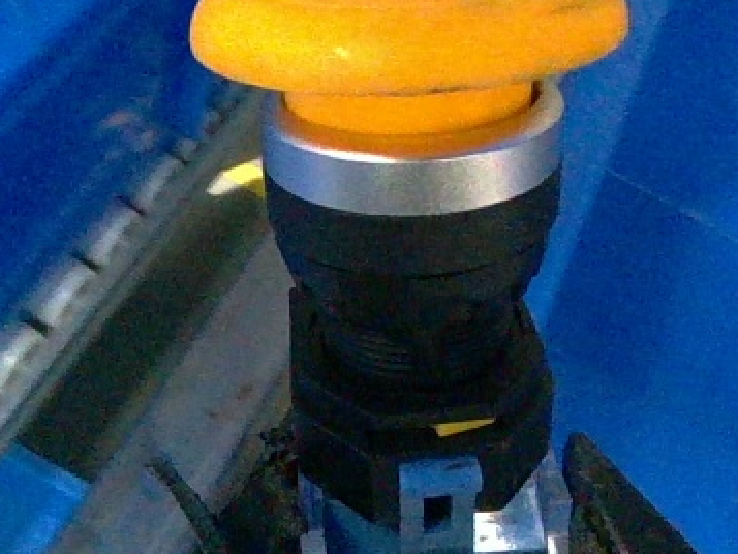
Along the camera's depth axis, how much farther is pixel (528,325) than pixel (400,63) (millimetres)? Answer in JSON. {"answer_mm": 24}
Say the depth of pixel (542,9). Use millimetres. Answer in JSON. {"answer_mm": 67}
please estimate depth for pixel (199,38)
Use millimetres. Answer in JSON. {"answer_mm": 74}
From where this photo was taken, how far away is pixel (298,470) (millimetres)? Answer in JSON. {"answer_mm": 86}
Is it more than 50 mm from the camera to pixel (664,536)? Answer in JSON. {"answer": true}
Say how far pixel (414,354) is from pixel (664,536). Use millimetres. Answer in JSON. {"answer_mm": 29}
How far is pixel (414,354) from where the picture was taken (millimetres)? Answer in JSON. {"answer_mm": 78}
